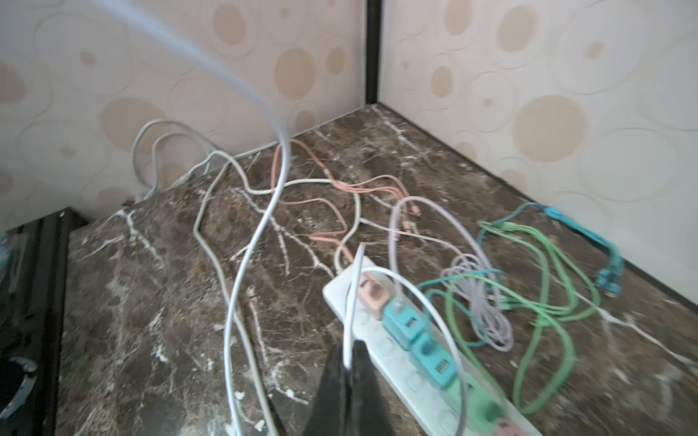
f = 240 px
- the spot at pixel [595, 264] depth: 36.3 cm
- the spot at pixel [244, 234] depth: 42.0 cm
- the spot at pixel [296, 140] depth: 58.6 cm
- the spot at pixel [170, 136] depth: 49.9 cm
